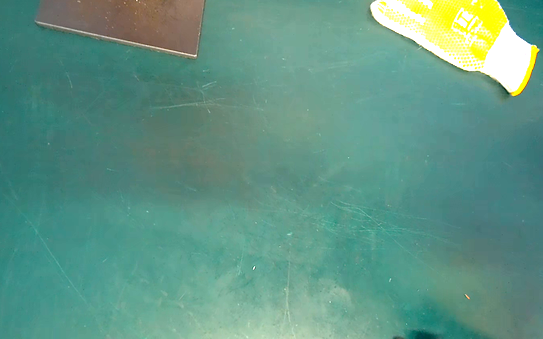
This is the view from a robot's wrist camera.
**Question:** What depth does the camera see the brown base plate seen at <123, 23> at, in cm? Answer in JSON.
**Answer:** {"estimate_cm": 25.8}

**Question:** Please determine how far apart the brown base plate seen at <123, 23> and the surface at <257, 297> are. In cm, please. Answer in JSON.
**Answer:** {"estimate_cm": 27.4}

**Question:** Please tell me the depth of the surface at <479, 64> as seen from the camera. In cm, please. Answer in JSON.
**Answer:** {"estimate_cm": 33.9}

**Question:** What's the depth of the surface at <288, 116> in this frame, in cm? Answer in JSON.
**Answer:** {"estimate_cm": 27.8}

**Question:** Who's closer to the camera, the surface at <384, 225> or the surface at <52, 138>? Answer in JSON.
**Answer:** {"estimate": "surface at <52, 138>"}

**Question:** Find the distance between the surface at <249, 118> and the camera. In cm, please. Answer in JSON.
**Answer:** {"estimate_cm": 26.8}

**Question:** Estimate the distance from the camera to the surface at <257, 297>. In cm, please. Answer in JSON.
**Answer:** {"estimate_cm": 23.2}

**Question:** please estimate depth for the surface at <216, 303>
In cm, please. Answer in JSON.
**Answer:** {"estimate_cm": 22.3}

